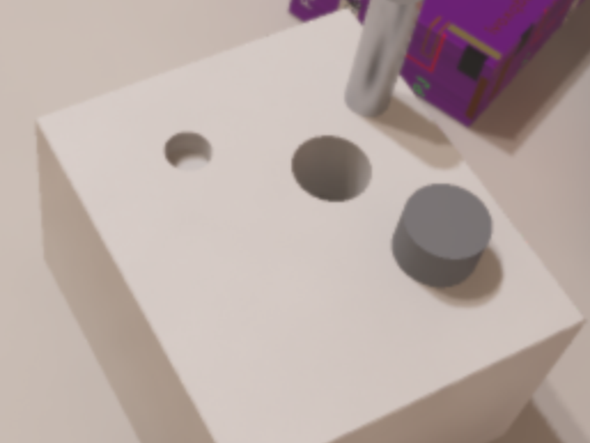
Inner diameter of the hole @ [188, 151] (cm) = 1.3 centimetres
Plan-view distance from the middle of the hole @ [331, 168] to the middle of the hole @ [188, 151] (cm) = 3.7 centimetres
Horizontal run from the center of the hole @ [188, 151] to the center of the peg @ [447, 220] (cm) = 6.6 centimetres
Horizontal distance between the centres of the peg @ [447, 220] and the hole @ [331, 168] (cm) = 3.4 centimetres
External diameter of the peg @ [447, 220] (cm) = 2.1 centimetres
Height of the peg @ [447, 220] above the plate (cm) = 1.3 centimetres
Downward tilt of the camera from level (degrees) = 56°
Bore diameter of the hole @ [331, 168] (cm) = 2.1 centimetres
